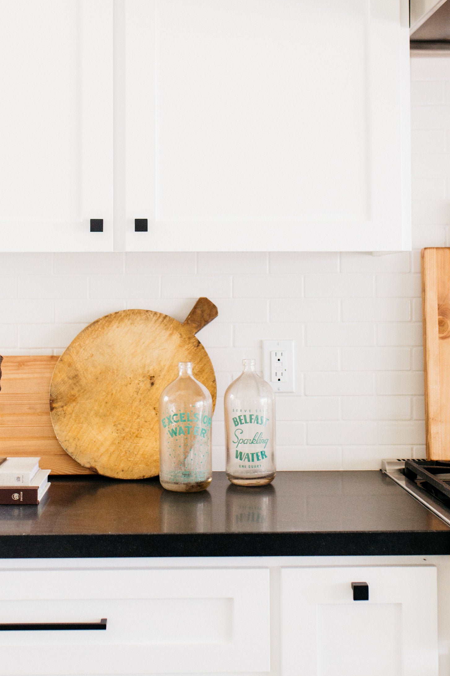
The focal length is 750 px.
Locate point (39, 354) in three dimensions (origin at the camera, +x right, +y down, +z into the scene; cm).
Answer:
(-47, 4, 189)

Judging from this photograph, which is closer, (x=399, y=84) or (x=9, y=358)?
(x=399, y=84)

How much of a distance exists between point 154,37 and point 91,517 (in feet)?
3.17

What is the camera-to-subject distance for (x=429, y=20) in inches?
66.9

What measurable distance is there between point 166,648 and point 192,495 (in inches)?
14.4

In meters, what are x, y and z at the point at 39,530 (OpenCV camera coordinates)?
(-0.33, 0.34, 1.37)

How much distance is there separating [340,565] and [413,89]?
3.90 feet

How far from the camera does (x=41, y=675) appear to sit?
1351mm

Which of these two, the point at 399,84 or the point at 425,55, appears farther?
the point at 425,55

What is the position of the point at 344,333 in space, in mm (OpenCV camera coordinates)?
(305, -13, 1920)

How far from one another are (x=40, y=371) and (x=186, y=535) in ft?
2.30

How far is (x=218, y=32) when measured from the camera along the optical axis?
1506 millimetres

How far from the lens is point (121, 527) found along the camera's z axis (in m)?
1.39

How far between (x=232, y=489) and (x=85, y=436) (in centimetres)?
39

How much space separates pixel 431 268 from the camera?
6.11 feet

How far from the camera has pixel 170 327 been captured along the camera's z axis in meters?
1.86

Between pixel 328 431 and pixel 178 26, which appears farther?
pixel 328 431

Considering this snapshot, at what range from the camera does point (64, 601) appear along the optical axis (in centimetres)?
135

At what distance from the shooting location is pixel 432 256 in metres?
1.86

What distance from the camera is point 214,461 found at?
1895 millimetres

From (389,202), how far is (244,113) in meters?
0.35
